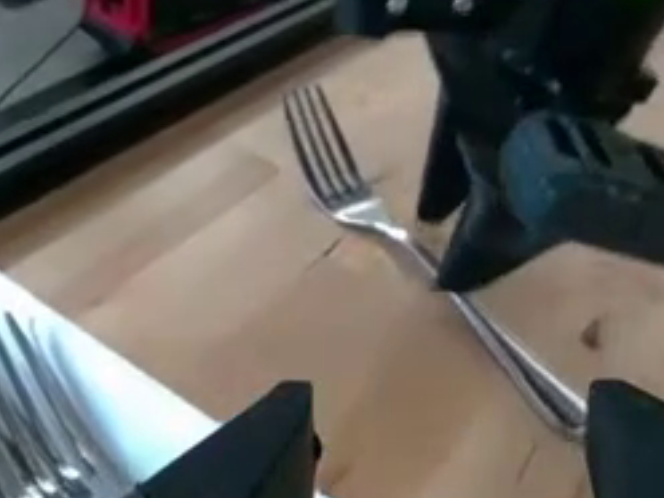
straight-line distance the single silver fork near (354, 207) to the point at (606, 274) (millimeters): 113
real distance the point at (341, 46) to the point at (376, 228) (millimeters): 159
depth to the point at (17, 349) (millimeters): 243
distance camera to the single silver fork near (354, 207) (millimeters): 379
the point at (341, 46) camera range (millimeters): 488
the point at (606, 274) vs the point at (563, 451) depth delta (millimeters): 77
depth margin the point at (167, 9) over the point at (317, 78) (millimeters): 1429
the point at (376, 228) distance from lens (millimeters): 370
